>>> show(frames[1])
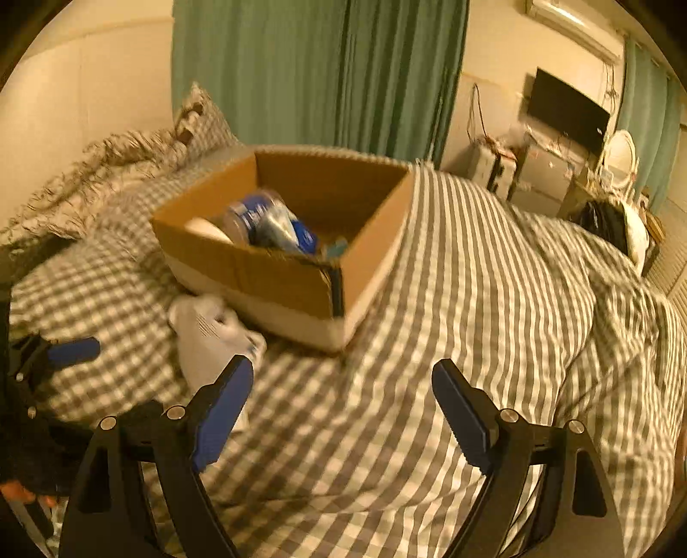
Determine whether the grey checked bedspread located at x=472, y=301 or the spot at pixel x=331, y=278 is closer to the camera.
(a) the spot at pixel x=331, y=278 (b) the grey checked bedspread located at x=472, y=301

(a) the spot at pixel x=331, y=278

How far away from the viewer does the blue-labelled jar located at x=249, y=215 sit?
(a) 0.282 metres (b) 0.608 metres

(a) 0.282 metres

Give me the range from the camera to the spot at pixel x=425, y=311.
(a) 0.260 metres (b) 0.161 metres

(a) 0.260 metres

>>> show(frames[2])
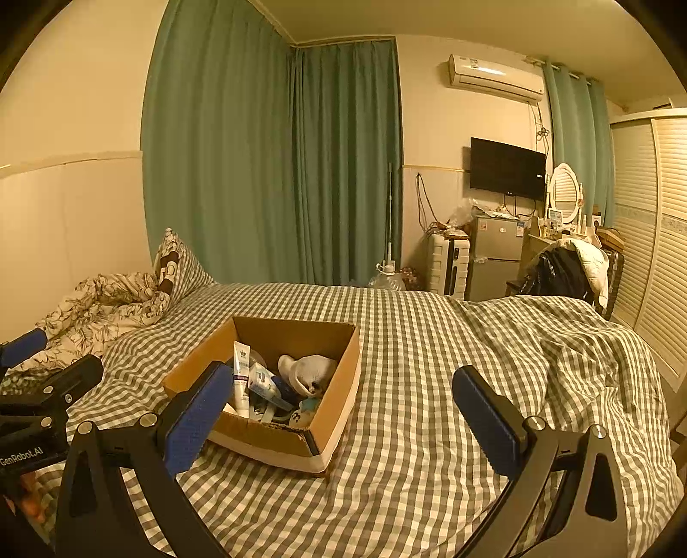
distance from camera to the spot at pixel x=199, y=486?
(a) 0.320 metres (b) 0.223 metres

(b) 0.223 metres

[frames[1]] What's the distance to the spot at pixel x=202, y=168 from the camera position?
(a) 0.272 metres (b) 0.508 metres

(b) 0.508 metres

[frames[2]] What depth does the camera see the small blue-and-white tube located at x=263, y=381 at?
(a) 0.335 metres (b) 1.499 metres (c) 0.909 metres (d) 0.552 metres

(a) 0.335 metres

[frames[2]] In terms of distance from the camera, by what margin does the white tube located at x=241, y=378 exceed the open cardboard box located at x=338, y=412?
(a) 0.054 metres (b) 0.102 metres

(a) 0.054 metres

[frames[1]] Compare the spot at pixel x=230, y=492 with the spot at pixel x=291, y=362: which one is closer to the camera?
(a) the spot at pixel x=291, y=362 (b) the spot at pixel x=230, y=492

(b) the spot at pixel x=230, y=492

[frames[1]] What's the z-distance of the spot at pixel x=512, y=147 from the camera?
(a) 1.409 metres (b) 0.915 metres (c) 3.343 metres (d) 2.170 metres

(a) 1.409 metres

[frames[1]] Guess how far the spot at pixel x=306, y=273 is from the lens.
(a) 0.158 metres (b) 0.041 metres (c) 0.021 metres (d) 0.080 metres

(a) 0.158 metres

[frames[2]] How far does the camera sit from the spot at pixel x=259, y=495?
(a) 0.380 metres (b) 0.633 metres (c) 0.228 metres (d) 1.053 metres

(c) 0.228 metres

